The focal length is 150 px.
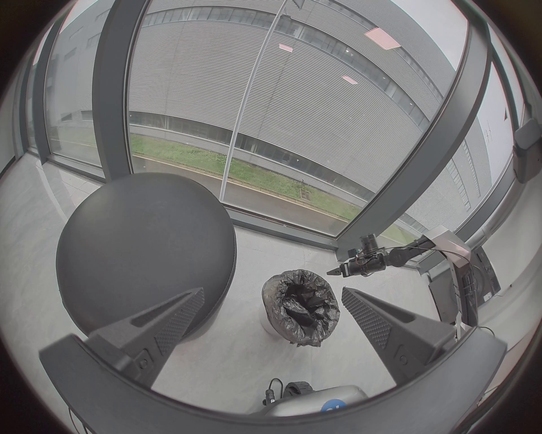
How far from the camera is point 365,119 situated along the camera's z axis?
454mm

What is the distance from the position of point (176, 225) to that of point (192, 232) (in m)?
0.026

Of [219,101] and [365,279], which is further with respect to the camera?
[365,279]

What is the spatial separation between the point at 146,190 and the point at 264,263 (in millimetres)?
587

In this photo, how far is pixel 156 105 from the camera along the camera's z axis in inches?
15.95

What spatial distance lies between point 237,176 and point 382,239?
1.161m

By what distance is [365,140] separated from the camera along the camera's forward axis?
51.3cm

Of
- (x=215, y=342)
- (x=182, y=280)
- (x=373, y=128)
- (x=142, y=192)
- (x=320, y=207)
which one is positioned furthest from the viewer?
(x=320, y=207)

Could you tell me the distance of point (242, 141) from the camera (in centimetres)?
55.0

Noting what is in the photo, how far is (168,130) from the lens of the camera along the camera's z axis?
1.602 ft

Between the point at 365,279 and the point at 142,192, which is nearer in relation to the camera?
the point at 142,192

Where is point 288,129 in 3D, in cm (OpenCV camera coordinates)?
(6.8, -34.3, 51.3)

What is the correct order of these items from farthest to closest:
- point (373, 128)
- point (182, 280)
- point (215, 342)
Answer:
point (373, 128) > point (215, 342) > point (182, 280)

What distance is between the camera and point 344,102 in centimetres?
42.2

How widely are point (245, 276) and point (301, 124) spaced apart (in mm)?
665

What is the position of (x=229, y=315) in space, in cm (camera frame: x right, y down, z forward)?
(-15.6, 36.7, 47.6)

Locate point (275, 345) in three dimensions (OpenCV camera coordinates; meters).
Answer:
(0.019, 0.496, 0.457)

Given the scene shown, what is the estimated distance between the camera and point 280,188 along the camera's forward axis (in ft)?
2.308

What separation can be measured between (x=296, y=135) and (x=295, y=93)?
0.158 meters

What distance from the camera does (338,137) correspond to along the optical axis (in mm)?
520

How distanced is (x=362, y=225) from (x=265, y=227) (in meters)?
0.548

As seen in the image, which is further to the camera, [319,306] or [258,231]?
[258,231]

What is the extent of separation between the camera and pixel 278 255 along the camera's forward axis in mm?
748
